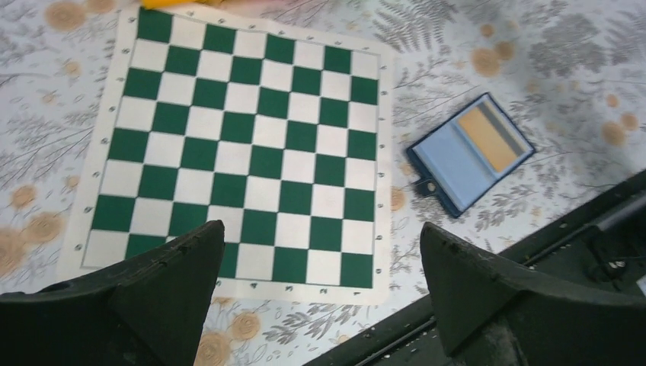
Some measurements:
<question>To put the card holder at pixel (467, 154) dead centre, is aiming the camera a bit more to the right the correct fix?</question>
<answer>Yes</answer>
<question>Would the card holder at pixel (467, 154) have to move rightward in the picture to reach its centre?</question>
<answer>No</answer>
